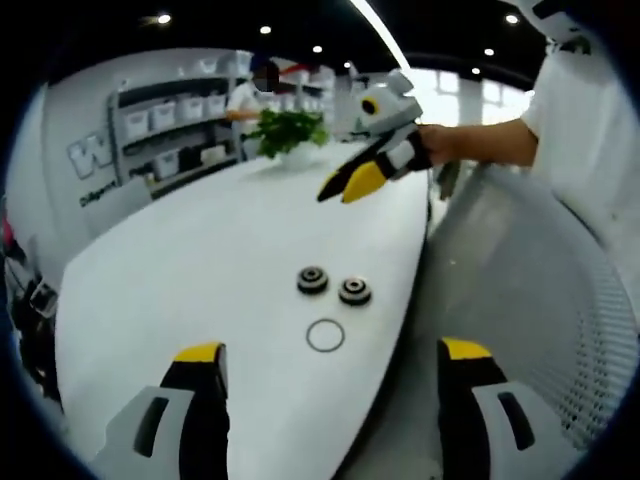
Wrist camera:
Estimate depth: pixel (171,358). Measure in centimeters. Its depth is about 18.6 cm.
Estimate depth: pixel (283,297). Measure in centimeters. Its depth is about 28.1 cm.
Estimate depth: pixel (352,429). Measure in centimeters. Its depth is about 13.5 cm.
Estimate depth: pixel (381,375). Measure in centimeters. Its depth is about 18.0 cm.
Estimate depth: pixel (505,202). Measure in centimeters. Its depth is about 18.8 cm.
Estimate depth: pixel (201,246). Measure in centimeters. Its depth is about 40.7 cm.
